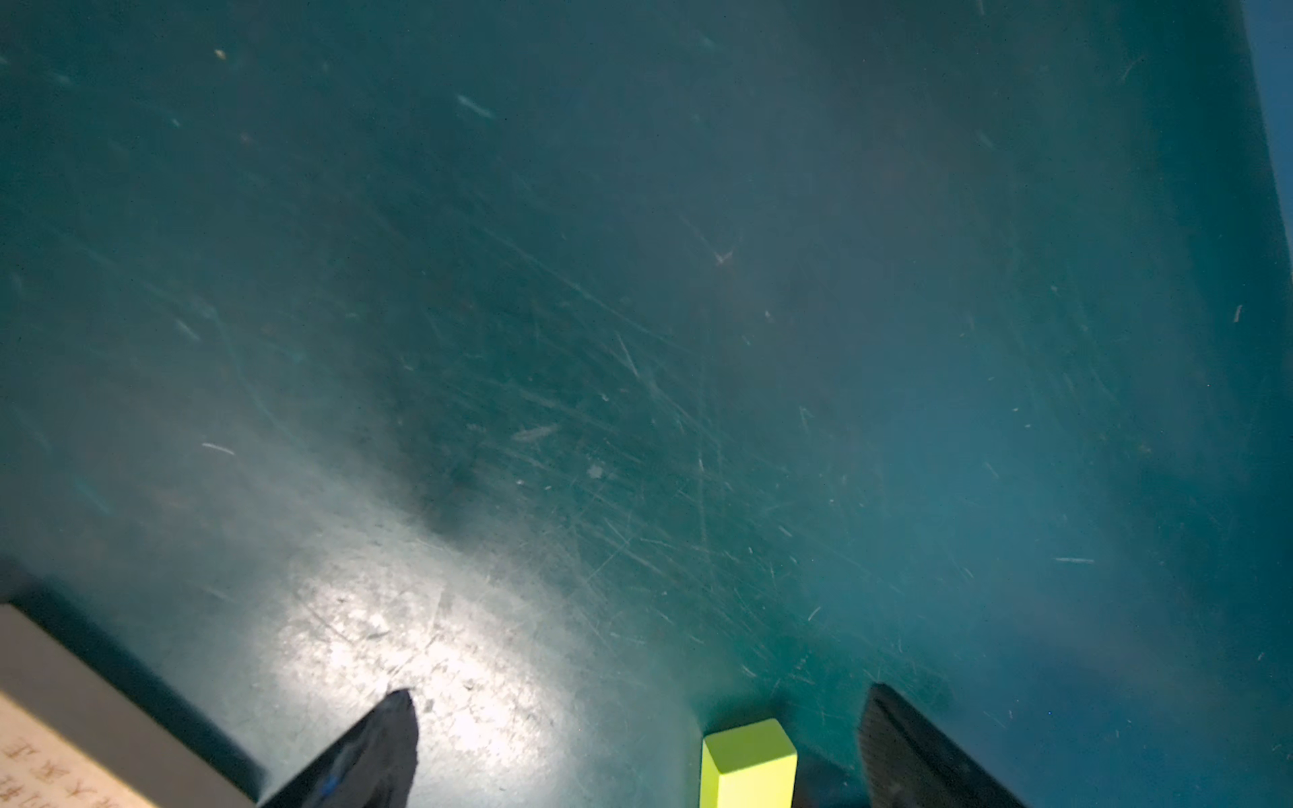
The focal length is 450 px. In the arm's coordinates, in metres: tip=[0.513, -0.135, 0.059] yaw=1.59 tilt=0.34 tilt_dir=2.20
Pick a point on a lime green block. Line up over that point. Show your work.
Lime green block: pixel (747, 755)
Where the gripper would land: (604, 560)
Gap right in the picture ≈ 0.047 m
Gap up in the picture ≈ -0.074 m
Picture right, in the arm's axes = (cos(yaw), sin(yaw)) = (cos(1.59), sin(1.59)) = (-0.019, 1.000)
Picture up, in the arm's axes = (-sin(yaw), cos(yaw)) = (-1.000, -0.019)
Move = gap right · picture right + gap up · picture up = 0.047 · (-0.019, 1.000) + (-0.074) · (-1.000, -0.019) = (0.073, 0.048) m
Goal = tip + move = (0.513, -0.135) + (0.073, 0.048) = (0.586, -0.087) m
Distance to move = √(0.073² + 0.048²) = 0.087 m
Lined up before moving (within 0.02 m)? 0.087 ≥ 0.02, so no
